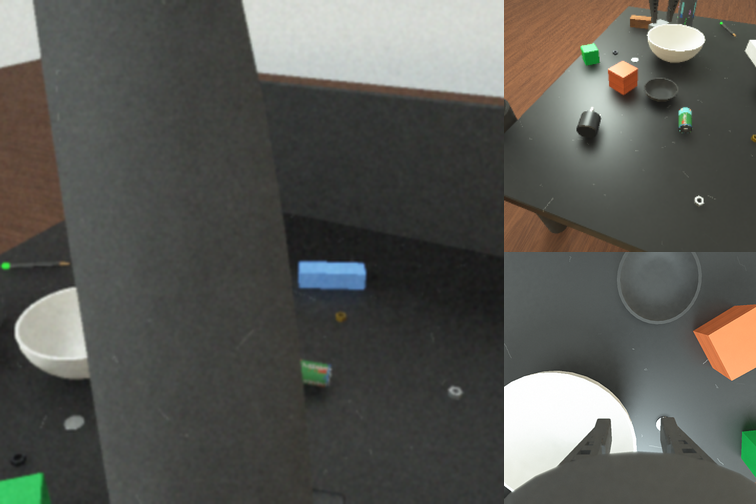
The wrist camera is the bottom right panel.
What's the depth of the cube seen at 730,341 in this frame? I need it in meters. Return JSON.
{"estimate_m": 0.193}
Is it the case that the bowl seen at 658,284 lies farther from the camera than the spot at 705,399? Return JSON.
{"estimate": false}
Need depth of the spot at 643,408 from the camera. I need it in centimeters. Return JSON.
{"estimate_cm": 26.6}
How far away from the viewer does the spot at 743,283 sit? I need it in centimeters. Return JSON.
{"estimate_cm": 22.5}
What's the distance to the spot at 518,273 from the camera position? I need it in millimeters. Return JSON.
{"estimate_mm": 223}
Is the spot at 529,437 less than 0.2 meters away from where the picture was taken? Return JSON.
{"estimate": false}
